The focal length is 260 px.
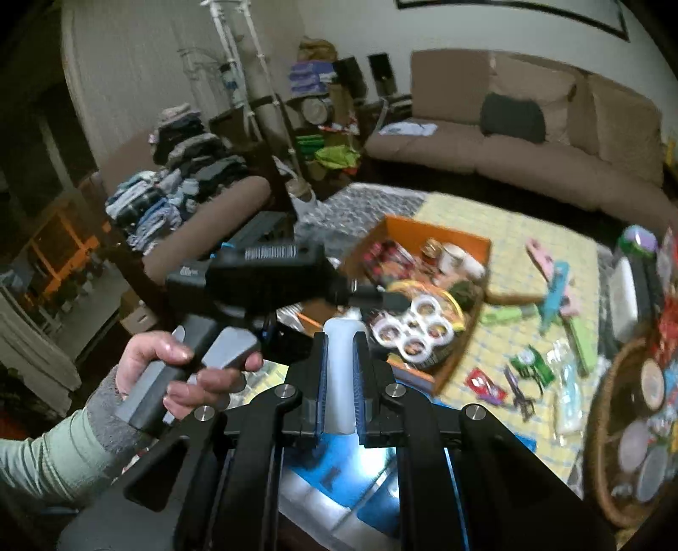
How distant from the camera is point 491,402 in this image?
0.315 metres

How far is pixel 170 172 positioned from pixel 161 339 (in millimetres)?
1322

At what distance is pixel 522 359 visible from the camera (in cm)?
34.3

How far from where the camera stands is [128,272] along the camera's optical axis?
0.785 metres

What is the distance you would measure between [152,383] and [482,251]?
536mm

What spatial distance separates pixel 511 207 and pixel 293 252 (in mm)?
1204

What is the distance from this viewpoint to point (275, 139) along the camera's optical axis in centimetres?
163.6

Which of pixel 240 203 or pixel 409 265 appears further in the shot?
pixel 240 203

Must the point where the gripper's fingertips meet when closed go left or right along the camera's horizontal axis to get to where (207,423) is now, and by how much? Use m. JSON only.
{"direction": "left", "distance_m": 0.038}

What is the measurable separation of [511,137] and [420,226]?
106.6 centimetres

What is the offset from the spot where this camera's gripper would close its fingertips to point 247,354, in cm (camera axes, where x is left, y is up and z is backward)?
(6.2, -1.9, -3.6)

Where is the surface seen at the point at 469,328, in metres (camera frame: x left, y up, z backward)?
(-0.198, -0.082, -0.351)

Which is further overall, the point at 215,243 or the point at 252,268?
the point at 215,243

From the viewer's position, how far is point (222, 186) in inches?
44.81

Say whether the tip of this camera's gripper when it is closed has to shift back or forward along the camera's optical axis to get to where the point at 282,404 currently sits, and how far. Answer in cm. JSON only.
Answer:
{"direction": "back", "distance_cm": 5.6}

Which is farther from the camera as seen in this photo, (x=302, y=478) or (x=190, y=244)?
(x=190, y=244)

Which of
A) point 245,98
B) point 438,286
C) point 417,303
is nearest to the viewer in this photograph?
point 417,303

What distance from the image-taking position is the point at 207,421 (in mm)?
60

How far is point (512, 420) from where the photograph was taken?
0.284m

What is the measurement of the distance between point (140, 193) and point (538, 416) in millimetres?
1391

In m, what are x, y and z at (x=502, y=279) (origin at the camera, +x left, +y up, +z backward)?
(-0.345, -0.012, -0.469)

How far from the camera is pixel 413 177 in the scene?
1.258 meters

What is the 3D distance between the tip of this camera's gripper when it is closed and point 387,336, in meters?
0.260

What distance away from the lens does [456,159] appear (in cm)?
104.3

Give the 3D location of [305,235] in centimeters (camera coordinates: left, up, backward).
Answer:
(9.1, 11.0, -75.0)

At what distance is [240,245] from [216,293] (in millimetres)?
36

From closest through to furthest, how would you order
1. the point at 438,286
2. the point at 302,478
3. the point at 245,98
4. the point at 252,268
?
the point at 252,268, the point at 302,478, the point at 438,286, the point at 245,98
